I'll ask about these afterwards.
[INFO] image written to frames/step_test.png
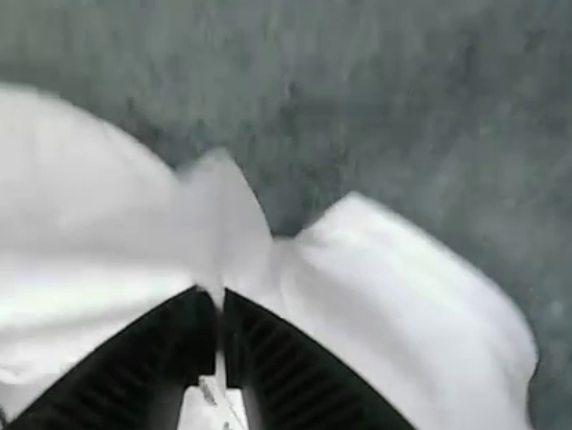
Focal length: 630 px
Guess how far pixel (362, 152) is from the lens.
9.3 inches
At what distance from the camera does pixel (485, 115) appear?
9.1 inches
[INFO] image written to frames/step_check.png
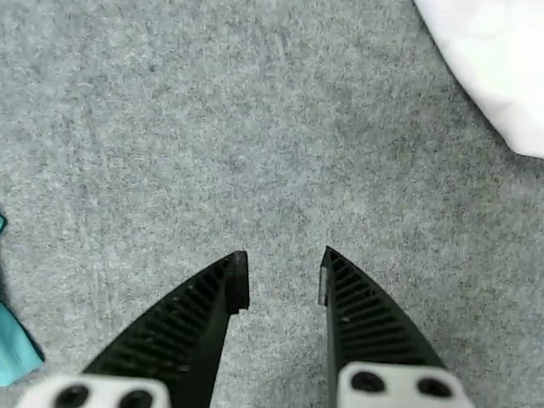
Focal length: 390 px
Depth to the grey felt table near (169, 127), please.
8.9 inches
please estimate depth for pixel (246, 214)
9.1 inches
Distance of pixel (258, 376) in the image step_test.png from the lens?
4.3 inches
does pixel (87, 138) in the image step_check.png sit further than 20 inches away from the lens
No
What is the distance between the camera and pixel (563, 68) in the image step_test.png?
9.0 inches
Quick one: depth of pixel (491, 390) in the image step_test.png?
9.1 inches
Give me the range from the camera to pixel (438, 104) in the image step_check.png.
8.7 inches
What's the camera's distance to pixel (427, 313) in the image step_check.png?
9.2 inches
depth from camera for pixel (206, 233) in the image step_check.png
9.2 inches
